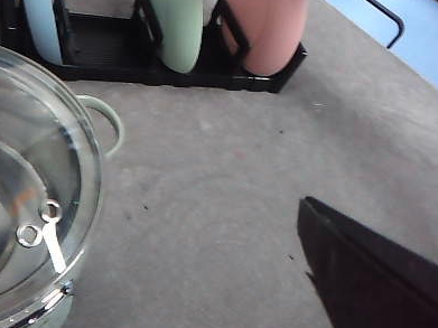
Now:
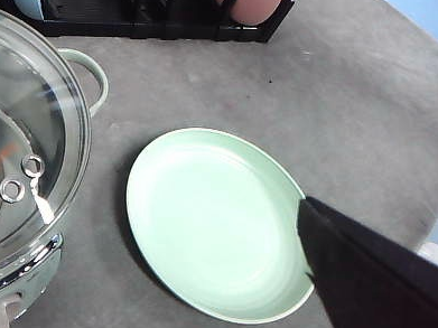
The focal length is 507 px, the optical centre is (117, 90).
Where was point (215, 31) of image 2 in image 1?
[228, 80]
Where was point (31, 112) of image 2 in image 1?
[49, 157]
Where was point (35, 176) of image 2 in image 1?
[51, 221]
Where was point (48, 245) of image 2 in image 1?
[61, 291]
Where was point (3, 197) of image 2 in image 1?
[20, 241]
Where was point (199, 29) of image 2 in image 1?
[212, 78]
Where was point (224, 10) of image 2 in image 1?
[237, 60]
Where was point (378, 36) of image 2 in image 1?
[388, 90]
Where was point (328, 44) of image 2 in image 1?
[339, 96]
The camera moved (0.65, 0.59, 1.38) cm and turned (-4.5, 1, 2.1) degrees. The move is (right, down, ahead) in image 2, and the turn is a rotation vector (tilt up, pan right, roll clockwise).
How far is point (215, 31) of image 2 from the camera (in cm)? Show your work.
In image 1: (228, 80)
Lens distortion: small
With the camera's turn undone = (228, 80) rotated by (4.5, -1, -2.1) degrees = (218, 36)
Disparity in y = 36 - 31 = 5 px, too small to triangulate
Depth ~ 69.9 cm
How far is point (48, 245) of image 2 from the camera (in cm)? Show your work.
In image 1: (61, 291)
Lens distortion: small
With the camera's turn undone = (61, 291) rotated by (4.5, -1, -2.1) degrees = (60, 249)
Disparity in x = 60 - 48 = 12 px
Pixels from centre = 60 - 117 = -57 px
Depth = (focal length * move right - pixels from centre * move ahead) / disparity = (507 * 0.65 - (-57) * 1.38) / 12 = (329.55 - (-78.66)) / 12 = 408.21 / 12 = 34.0 cm
